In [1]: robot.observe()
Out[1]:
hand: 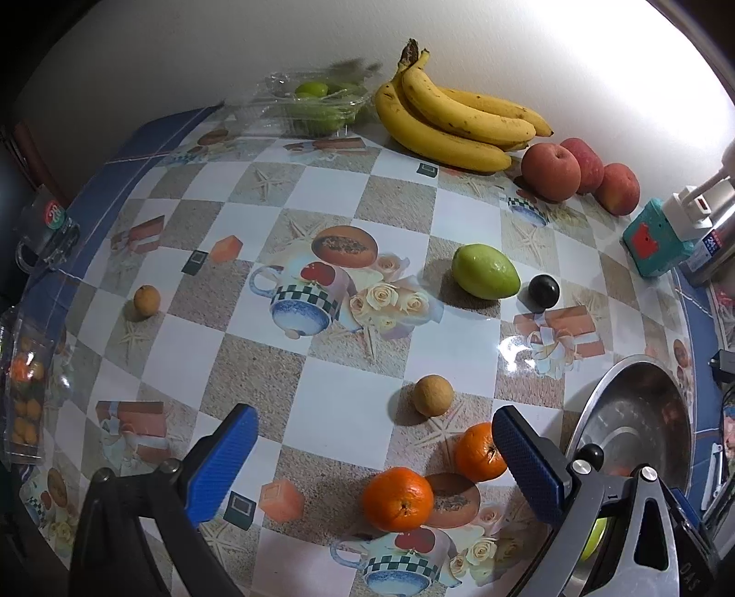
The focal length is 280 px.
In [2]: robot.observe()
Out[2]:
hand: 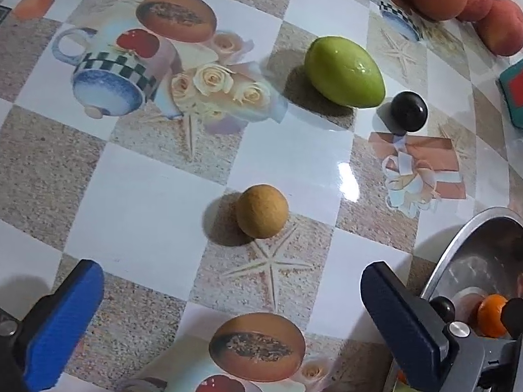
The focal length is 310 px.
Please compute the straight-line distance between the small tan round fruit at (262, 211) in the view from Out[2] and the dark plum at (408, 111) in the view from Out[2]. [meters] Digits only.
0.128
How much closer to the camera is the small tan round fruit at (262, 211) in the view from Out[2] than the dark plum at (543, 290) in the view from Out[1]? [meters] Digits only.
0.057
